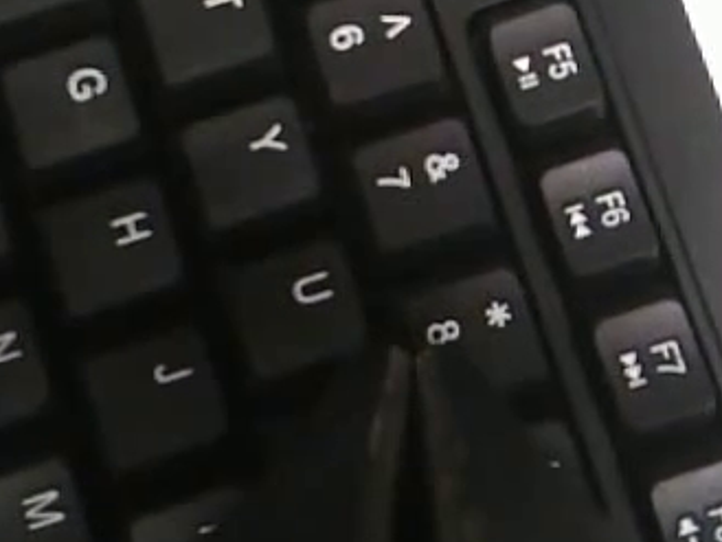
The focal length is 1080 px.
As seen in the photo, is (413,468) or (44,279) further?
(44,279)

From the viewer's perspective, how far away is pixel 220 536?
79 mm

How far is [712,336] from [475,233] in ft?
0.10

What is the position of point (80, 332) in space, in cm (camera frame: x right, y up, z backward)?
(-3.3, -0.7, -12.9)

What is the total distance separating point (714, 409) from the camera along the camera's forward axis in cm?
12.5

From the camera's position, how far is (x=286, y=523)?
80 millimetres

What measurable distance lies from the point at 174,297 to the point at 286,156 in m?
0.02

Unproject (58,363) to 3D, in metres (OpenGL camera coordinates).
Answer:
(-0.035, -0.011, -0.130)

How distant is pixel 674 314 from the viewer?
124mm

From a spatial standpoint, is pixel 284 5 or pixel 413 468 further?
pixel 284 5

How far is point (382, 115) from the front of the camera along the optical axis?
129 mm

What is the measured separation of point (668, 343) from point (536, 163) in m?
0.03

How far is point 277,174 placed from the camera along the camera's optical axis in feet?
0.42

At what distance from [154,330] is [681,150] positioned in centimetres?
6.6

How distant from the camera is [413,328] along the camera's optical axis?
0.13 m

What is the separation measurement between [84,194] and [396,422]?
0.05 m

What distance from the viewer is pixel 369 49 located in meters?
0.13

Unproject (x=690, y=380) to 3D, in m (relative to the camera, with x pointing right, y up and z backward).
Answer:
(0.038, -0.012, -0.124)

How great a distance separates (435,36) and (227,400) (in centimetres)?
5.0

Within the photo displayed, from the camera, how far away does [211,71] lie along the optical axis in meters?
0.13
